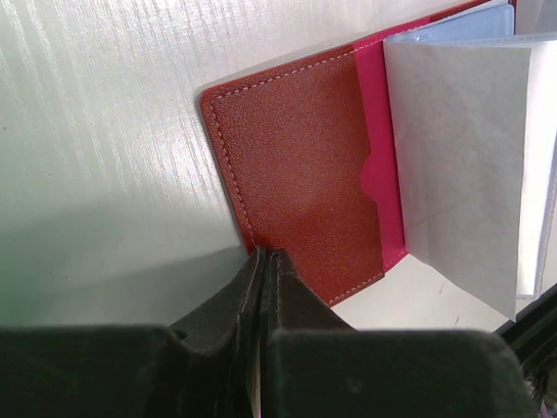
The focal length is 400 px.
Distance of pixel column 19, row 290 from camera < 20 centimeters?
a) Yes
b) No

a

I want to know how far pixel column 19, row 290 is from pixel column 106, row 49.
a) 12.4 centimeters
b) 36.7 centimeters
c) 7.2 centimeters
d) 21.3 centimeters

c

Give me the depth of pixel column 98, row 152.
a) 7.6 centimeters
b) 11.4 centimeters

b

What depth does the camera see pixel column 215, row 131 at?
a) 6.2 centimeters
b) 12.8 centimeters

b

